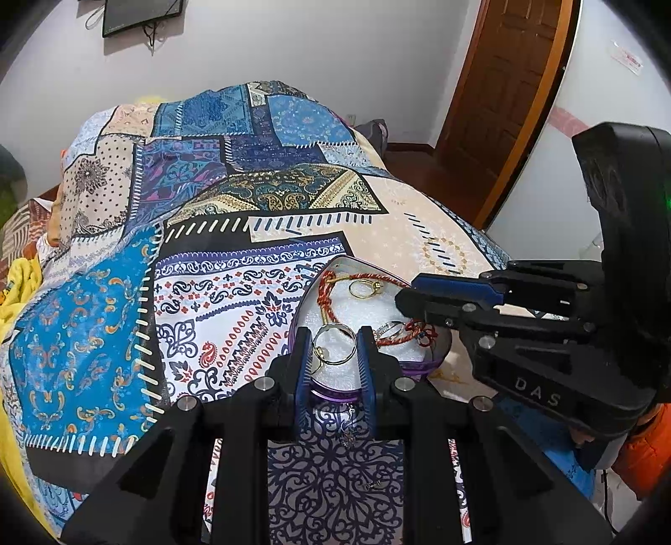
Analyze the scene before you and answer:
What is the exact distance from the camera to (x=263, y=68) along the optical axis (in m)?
1.004

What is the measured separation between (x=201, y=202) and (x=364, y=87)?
161.6 cm

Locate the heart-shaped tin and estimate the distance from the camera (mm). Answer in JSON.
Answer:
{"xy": [436, 356], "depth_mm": 146}

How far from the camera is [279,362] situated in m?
0.095

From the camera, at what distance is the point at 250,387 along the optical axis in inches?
2.99

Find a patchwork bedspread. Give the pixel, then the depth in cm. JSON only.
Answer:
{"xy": [218, 234], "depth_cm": 19.8}

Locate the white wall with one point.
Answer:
(293, 45)

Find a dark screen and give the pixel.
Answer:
(140, 15)

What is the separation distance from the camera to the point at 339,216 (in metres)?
0.257

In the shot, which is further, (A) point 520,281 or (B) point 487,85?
(B) point 487,85

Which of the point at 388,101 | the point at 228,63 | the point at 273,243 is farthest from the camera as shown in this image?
the point at 388,101

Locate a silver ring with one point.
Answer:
(334, 344)

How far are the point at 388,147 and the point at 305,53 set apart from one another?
1.035 m

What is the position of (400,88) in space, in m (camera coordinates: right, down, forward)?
(0.451, -1.288, 1.452)

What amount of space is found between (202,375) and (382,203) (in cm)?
26.3

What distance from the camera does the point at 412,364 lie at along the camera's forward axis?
135 mm

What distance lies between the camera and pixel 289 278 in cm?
20.0

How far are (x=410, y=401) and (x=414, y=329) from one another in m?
0.095

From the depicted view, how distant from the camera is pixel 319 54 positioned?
3.478 feet

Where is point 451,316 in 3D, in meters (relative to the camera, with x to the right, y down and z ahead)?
(0.056, 0.023, 0.116)

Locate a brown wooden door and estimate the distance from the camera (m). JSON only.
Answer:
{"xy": [508, 92], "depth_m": 1.123}

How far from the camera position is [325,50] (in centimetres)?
105.1

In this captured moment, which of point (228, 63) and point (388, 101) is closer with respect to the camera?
point (228, 63)
